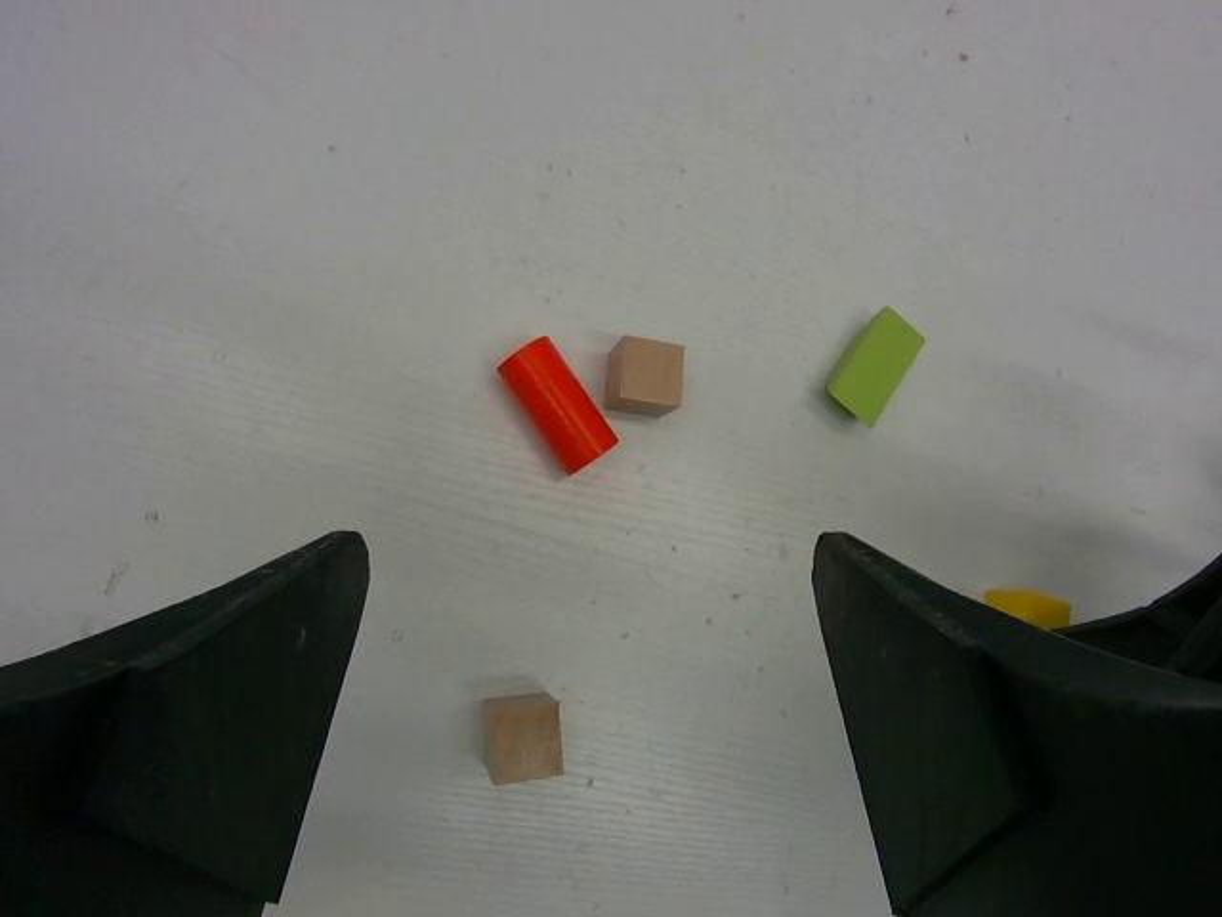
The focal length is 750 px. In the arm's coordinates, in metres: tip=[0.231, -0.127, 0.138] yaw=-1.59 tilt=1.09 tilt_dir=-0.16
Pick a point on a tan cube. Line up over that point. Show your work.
Tan cube: at (642, 367)
Where the gripper would land: (498, 611)
Error right in the image ≈ 0.047 m
Error up in the image ≈ 0.091 m
Image right, in the arm's axes = (cos(yaw), sin(yaw)) = (cos(-1.59), sin(-1.59)) = (-0.019, -1.000)
Image up, in the arm's axes = (-sin(yaw), cos(yaw)) = (1.000, -0.019)
Move = error right × image right + error up × image up = 0.047 × (-0.019, -1.000) + 0.091 × (1.000, -0.019) = (0.090, -0.049) m
Goal = tip + move = (0.231, -0.127) + (0.090, -0.049) = (0.321, -0.176) m
Distance to move = √(0.090² + (-0.049)²) = 0.102 m
Already lined up (within 0.02 m)? 0.102 ≥ 0.02, so no
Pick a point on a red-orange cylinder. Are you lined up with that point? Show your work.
Red-orange cylinder: at (537, 373)
Where the gripper would land: (498, 611)
Error right in the image ≈ 0.007 m
Error up in the image ≈ 0.085 m
Image right, in the arm's axes = (cos(yaw), sin(yaw)) = (cos(-1.59), sin(-1.59)) = (-0.019, -1.000)
Image up, in the arm's axes = (-sin(yaw), cos(yaw)) = (1.000, -0.019)
Move = error right × image right + error up × image up = 0.007 × (-0.019, -1.000) + 0.085 × (1.000, -0.019) = (0.085, -0.009) m
Goal = tip + move = (0.231, -0.127) + (0.085, -0.009) = (0.316, -0.136) m
Distance to move = √(0.085² + (-0.009)²) = 0.085 m
Lined up (within 0.02 m)? 0.085 ≥ 0.02, so no
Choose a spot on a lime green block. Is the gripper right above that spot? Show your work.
Lime green block: at (875, 362)
Where the gripper would land: (498, 611)
Error right in the image ≈ 0.157 m
Error up in the image ≈ 0.109 m
Image right, in the arm's axes = (cos(yaw), sin(yaw)) = (cos(-1.59), sin(-1.59)) = (-0.019, -1.000)
Image up, in the arm's axes = (-sin(yaw), cos(yaw)) = (1.000, -0.019)
Move = error right × image right + error up × image up = 0.157 × (-0.019, -1.000) + 0.109 × (1.000, -0.019) = (0.106, -0.159) m
Goal = tip + move = (0.231, -0.127) + (0.106, -0.159) = (0.337, -0.286) m
Distance to move = √(0.106² + (-0.159)²) = 0.191 m
Lined up (within 0.02 m)? 0.191 ≥ 0.02, so no
